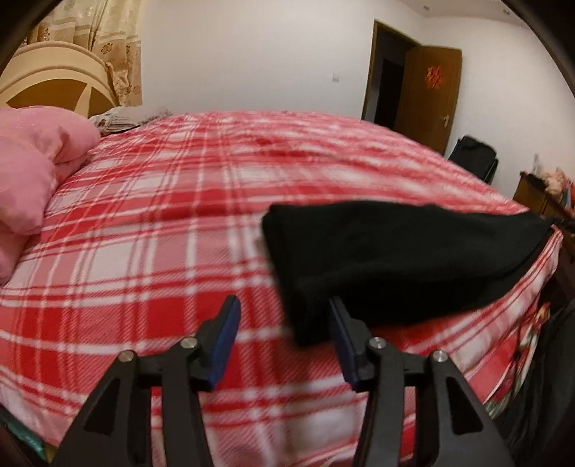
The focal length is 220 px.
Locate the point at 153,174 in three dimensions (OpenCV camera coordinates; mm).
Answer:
(-201, -112, 294)

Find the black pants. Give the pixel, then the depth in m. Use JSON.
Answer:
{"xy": [388, 252], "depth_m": 0.161}

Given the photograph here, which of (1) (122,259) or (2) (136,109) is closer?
(1) (122,259)

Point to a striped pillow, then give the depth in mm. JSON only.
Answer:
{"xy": [119, 120], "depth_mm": 670}

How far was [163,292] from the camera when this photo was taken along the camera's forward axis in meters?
0.146

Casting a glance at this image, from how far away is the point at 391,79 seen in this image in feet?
10.056

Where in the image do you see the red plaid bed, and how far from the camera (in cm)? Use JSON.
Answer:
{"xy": [180, 223], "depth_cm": 20.1}

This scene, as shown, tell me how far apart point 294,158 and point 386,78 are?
15.564ft

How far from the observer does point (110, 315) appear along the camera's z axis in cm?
12.4

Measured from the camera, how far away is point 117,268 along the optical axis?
0.152 m

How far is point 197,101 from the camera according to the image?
171.9 centimetres

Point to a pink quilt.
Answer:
(32, 172)

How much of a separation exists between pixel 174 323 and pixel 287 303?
0.266 ft

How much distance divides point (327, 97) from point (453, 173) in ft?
6.599

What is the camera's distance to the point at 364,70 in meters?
1.882

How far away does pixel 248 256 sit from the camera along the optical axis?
0.179m

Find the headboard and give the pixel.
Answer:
(54, 86)

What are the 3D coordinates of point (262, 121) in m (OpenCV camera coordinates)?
(-0.073, -0.503, 0.794)

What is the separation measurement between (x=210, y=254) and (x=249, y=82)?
2.291 meters

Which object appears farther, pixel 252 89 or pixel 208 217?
pixel 252 89

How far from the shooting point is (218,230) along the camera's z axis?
0.654 ft

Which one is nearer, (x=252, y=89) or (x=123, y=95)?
(x=123, y=95)
